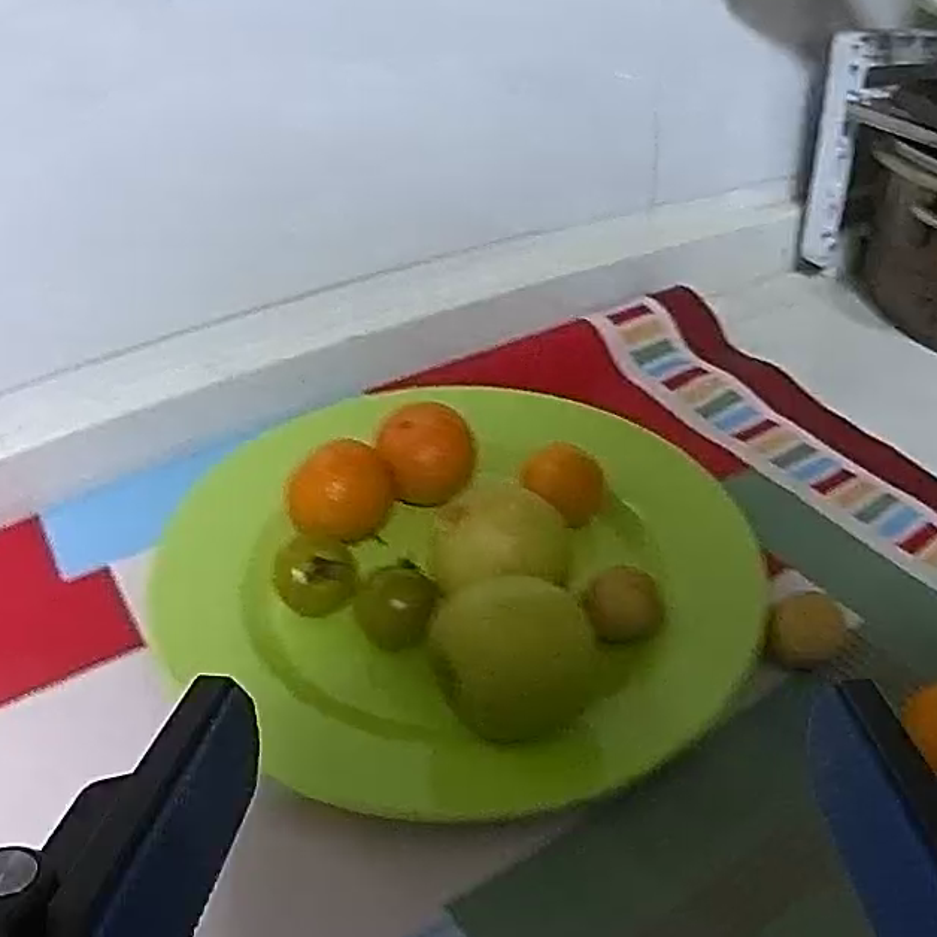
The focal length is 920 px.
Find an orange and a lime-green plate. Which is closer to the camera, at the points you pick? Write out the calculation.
Orange: at (431, 451), depth ≈ 35.4 cm
Lime-green plate: at (357, 719), depth ≈ 27.5 cm
Depths: 27.5 < 35.4
Answer: lime-green plate
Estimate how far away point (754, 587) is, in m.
0.314
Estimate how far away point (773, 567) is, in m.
0.351
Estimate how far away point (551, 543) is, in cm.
30.0
